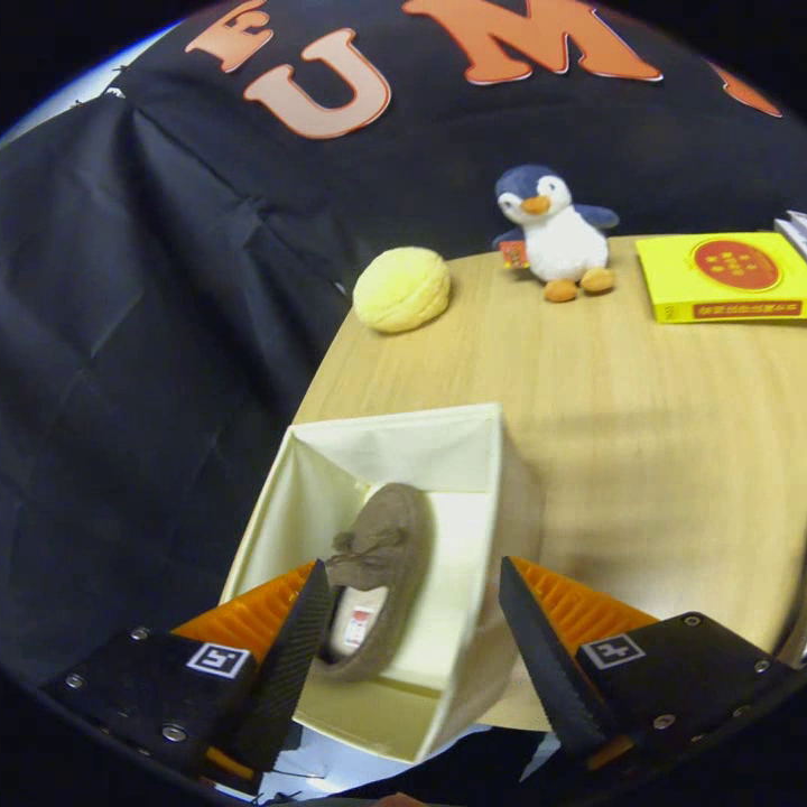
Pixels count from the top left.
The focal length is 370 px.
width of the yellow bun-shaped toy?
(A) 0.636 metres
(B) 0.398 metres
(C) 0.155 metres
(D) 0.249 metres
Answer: C
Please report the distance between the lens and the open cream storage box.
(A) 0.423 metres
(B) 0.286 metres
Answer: B
